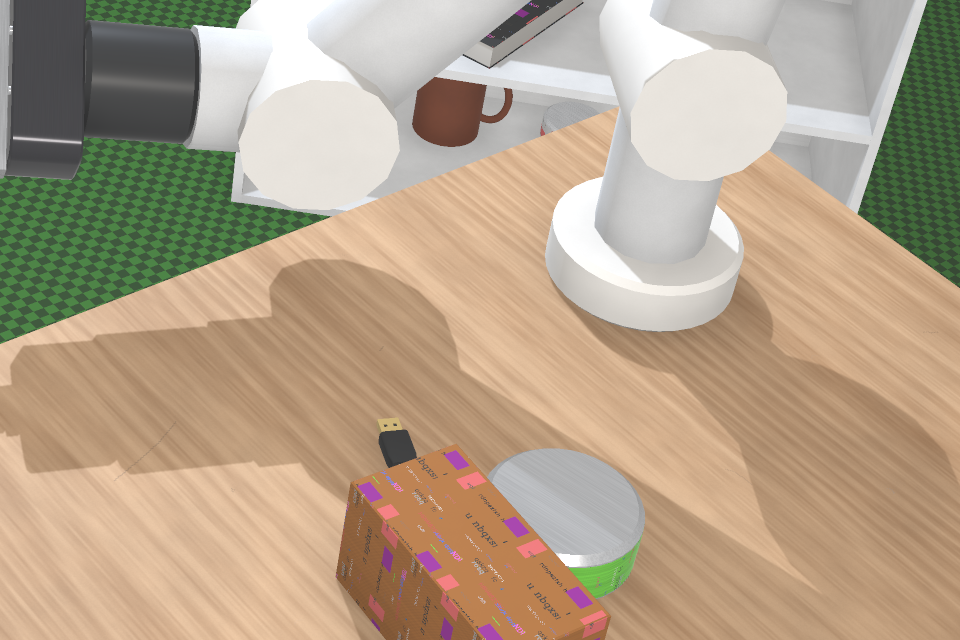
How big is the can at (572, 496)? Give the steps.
Actual span ≈ 8.2 cm
Edges: (531, 450), (633, 563)
Span in pixels = √((633 − 531)² + (563 − 450)²) = 152 px
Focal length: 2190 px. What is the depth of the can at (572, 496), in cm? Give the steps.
Distance = focal length × actual span ÷ span in pixels = 2190 × 8.2 ÷ 152 = 118.1 cm
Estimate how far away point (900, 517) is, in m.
1.200
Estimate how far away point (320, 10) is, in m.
1.228
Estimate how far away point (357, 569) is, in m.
1.078
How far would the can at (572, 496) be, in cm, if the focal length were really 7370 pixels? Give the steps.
Distance = focal length × actual span ÷ span in pixels = 7370 × 8.2 ÷ 152 = 397.6 cm
